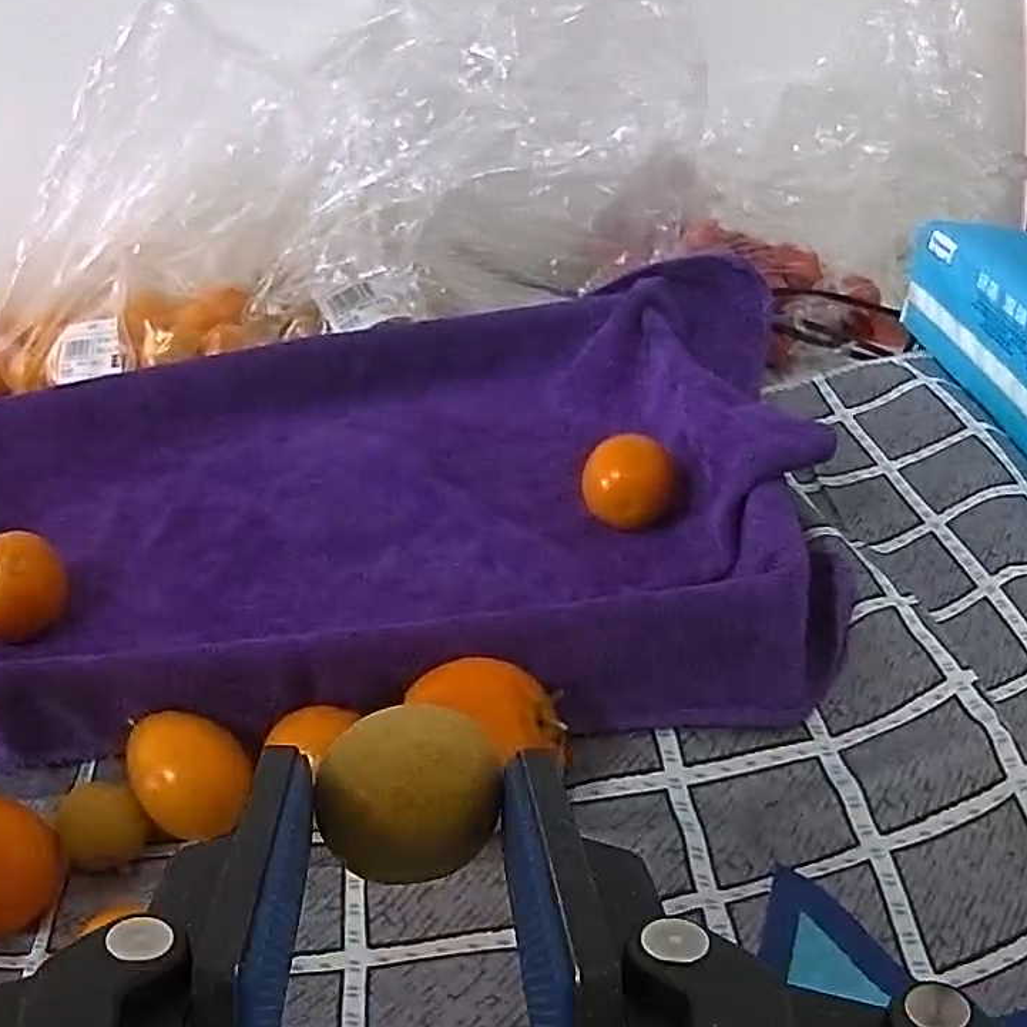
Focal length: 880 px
In the OpenGL convention, where the camera looks down the negative z axis, which object has the more negative z value, the yellow-green fruit at pixel <409, 786> or the small orange at pixel <631, 477>?
A: the yellow-green fruit B: the small orange
B
Pulling a string tight with the yellow-green fruit at pixel <409, 786> as the anchor and the small orange at pixel <631, 477> as the far end, which way does it stretch in the image, right or left?
A: left B: right
B
If you reflected this image in a mirror held along its bottom edge, would the reflection show the small orange at pixel <631, 477> to the left or right of the yellow-green fruit at pixel <409, 786>?
A: right B: left
A
Does a band rising from the image's bottom edge touch the small orange at pixel <631, 477> before it touches the yellow-green fruit at pixel <409, 786>?
A: no B: yes
A
Would the part of the purple towel at pixel <299, 523> be in the half of this photo touching the neighbouring image if the neighbour went on the right?
A: yes B: no
B
